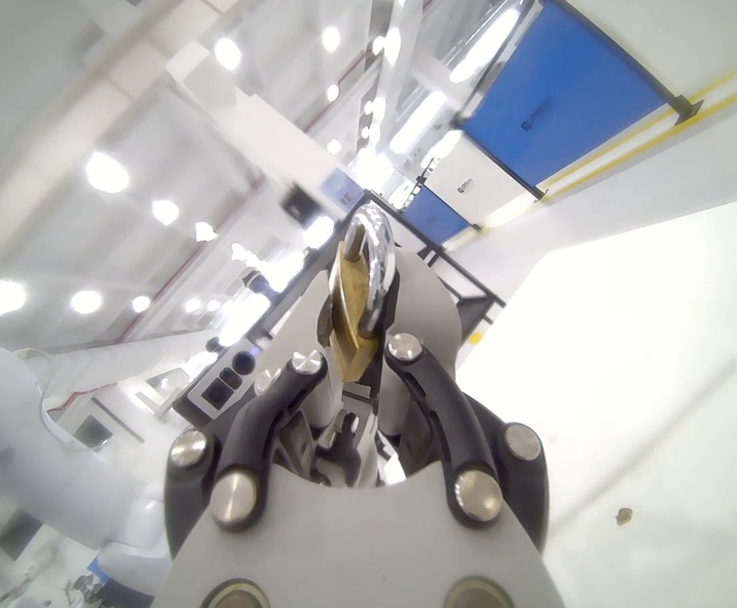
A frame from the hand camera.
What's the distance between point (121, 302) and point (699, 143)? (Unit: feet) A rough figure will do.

about 22 ft

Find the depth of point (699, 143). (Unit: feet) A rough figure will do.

about 5 ft

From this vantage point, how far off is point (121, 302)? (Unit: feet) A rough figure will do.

about 17 ft

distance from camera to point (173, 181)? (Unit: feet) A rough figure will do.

about 14 ft

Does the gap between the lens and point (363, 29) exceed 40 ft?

no

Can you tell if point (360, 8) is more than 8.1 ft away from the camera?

yes

